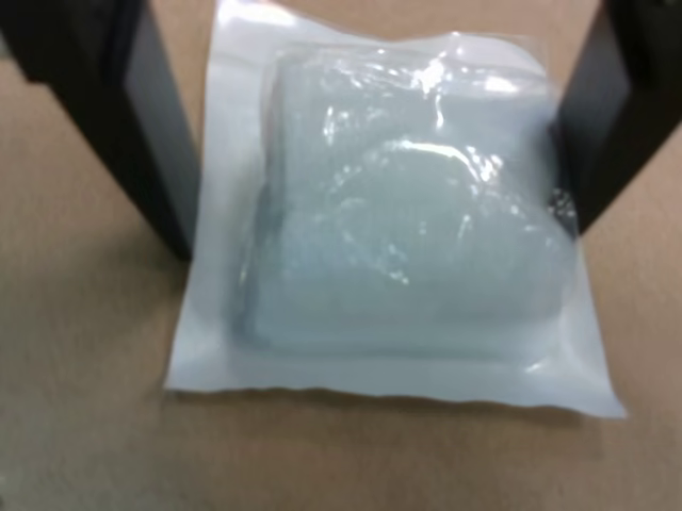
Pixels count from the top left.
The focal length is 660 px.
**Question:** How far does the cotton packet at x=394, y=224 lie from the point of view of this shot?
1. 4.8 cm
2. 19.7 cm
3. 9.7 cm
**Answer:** 3

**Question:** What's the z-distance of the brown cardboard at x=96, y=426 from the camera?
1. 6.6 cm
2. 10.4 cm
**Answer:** 2

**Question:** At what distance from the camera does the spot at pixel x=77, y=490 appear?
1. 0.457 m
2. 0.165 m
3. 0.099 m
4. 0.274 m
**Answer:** 3

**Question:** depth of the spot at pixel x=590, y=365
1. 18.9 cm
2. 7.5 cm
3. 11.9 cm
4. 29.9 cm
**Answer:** 3

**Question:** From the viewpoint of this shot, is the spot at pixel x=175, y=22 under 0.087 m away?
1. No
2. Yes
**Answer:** 1

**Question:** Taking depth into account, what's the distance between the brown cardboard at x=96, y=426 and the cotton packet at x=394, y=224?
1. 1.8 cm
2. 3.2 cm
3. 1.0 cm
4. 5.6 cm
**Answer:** 4

